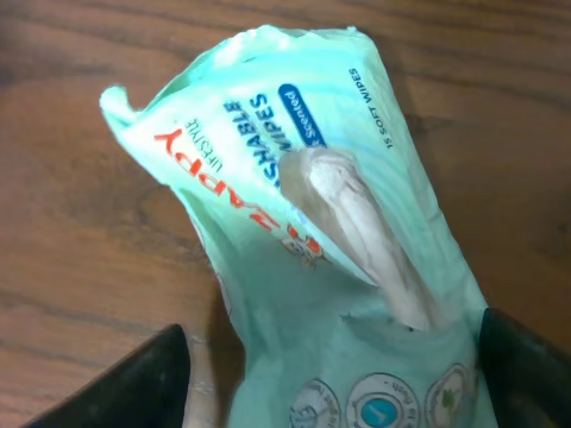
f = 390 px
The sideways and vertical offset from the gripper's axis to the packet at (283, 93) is 9 millimetres left and 60 millimetres up.
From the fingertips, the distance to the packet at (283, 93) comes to 62 millimetres.
